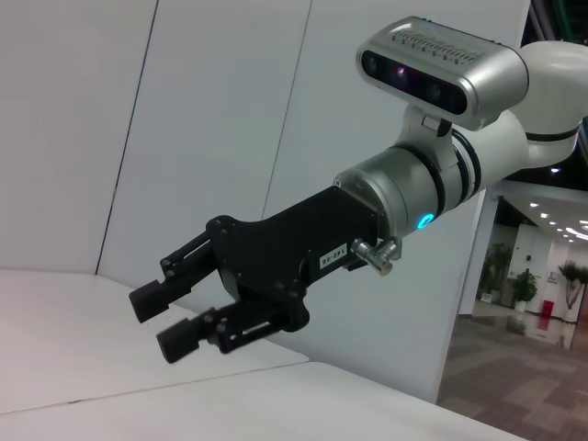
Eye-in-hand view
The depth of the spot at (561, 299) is 477.4 centimetres.
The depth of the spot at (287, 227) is 35.6 centimetres.
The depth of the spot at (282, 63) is 108.4 centimetres.
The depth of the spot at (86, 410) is 53.4 centimetres.
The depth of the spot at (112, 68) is 118.7 centimetres.
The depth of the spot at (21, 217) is 110.7 centimetres.
